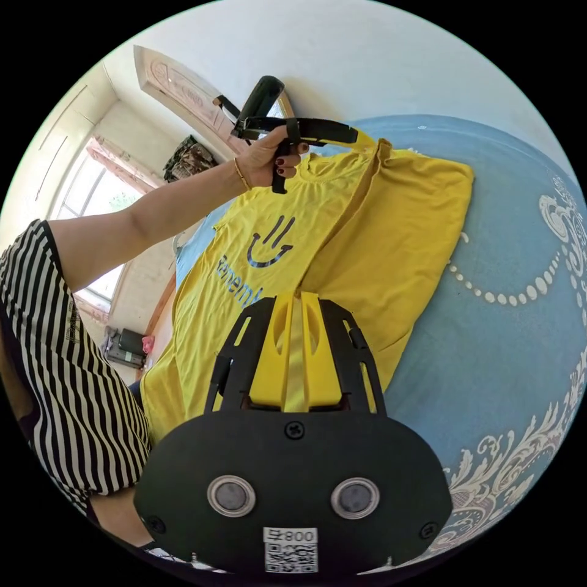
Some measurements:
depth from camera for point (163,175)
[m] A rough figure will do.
approx. 1.41 metres

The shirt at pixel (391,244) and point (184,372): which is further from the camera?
point (184,372)

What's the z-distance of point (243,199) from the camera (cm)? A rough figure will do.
approx. 56 centimetres

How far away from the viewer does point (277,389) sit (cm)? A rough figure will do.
approx. 6 centimetres

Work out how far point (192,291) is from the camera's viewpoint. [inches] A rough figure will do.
approx. 19 inches

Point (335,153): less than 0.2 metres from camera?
no

